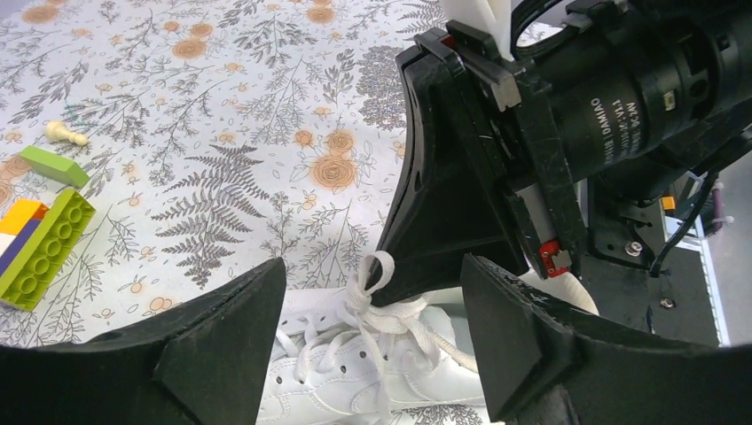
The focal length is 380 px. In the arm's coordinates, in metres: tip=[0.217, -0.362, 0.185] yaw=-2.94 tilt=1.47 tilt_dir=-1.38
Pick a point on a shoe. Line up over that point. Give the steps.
Shoe: at (369, 360)
Going straight down, the gripper lands at: (359, 366)
Gap right in the image ≈ 0.004 m
Gap up in the image ≈ -0.017 m
Image right, in the arm's axes = (cos(yaw), sin(yaw)) = (cos(-2.94), sin(-2.94)) = (-0.980, -0.200)
Image up, in the arm's axes = (-sin(yaw), cos(yaw)) = (0.200, -0.980)
Move = gap right × image right + gap up × image up = 0.004 × (-0.980, -0.200) + (-0.017) × (0.200, -0.980) = (-0.007, 0.016) m
Target = tip + move = (0.217, -0.362) + (-0.007, 0.016) = (0.210, -0.346) m
Distance to move = √((-0.007)² + 0.016²) = 0.017 m
Lined up to begin with (within 0.02 m)? 0.017 < 0.02, so yes
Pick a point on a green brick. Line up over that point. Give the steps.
Green brick: at (27, 278)
Going straight down, the gripper lands at: (359, 366)
Gap right in the image ≈ -0.255 m
Gap up in the image ≈ 0.054 m
Image right, in the arm's axes = (cos(yaw), sin(yaw)) = (cos(-2.94), sin(-2.94)) = (-0.980, -0.200)
Image up, in the arm's axes = (-sin(yaw), cos(yaw)) = (0.200, -0.980)
Move = gap right × image right + gap up × image up = -0.255 × (-0.980, -0.200) + 0.054 × (0.200, -0.980) = (0.261, -0.002) m
Target = tip + move = (0.217, -0.362) + (0.261, -0.002) = (0.478, -0.364) m
Distance to move = √(0.261² + (-0.002)²) = 0.261 m
Lined up to begin with (within 0.02 m)? 0.261 ≥ 0.02, so no
